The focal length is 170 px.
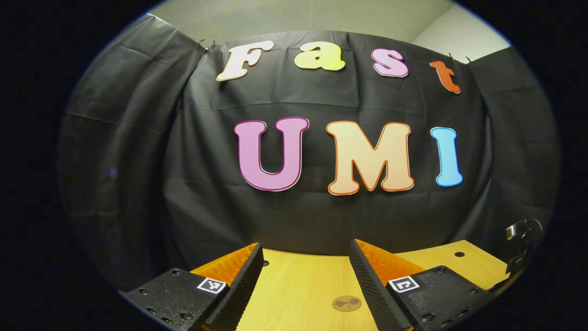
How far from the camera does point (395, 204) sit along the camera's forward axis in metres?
0.483

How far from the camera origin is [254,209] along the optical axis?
22.18 inches

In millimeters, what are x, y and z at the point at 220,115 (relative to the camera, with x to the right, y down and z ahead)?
(-280, -212, 577)

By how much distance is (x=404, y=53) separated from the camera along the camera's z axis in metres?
0.460

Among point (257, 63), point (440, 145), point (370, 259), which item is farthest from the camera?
point (257, 63)

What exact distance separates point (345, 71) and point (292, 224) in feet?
2.102

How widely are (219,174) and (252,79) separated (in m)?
0.418

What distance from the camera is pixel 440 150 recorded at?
17.60 inches

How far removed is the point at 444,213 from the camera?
44.4 centimetres

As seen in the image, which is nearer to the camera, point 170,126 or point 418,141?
point 418,141

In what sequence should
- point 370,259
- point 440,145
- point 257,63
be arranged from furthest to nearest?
point 257,63 > point 440,145 > point 370,259

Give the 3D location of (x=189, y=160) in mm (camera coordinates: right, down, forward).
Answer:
(-424, -25, 598)

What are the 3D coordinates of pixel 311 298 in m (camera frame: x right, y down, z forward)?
(0.039, 0.424, 0.340)

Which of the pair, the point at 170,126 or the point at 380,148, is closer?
the point at 380,148

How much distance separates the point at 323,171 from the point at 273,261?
43.4 centimetres

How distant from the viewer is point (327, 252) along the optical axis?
20.98 inches

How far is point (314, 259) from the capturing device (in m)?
0.576

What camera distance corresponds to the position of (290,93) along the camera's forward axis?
536mm

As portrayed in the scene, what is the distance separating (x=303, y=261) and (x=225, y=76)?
888 mm

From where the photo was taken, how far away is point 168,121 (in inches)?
22.50

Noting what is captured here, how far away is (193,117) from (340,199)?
0.676 metres

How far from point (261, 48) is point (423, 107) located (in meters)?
0.699

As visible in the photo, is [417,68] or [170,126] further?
[170,126]
